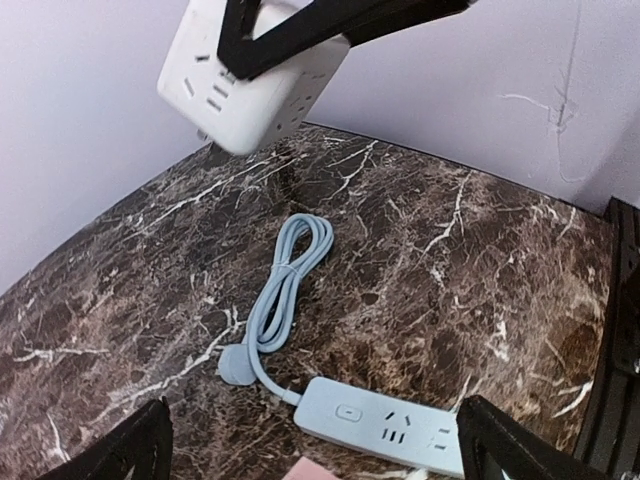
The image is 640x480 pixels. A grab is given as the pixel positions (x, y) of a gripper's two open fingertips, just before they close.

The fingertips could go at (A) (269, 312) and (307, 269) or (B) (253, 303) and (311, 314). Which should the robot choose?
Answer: B

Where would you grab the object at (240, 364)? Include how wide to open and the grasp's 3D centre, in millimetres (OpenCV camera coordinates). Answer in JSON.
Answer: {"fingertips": [[251, 301], [313, 300]], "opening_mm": 63, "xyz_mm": [-29, 59, 337]}

